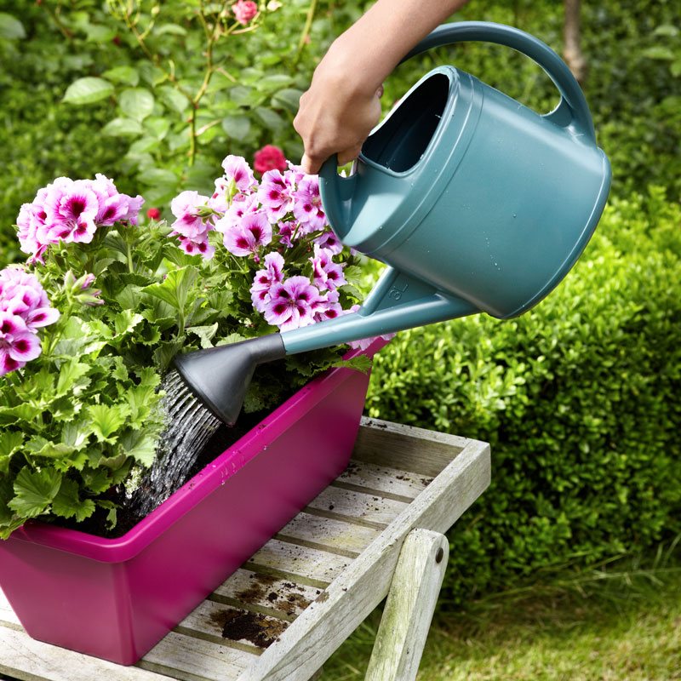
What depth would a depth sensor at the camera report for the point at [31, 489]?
134 centimeters
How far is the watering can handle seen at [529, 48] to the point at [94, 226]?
48 centimeters
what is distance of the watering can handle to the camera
145 centimeters
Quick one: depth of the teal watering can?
142 centimeters
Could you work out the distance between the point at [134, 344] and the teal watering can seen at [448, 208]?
36 centimeters
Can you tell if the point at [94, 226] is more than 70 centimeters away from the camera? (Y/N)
Y
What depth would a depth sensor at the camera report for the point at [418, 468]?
176 centimeters
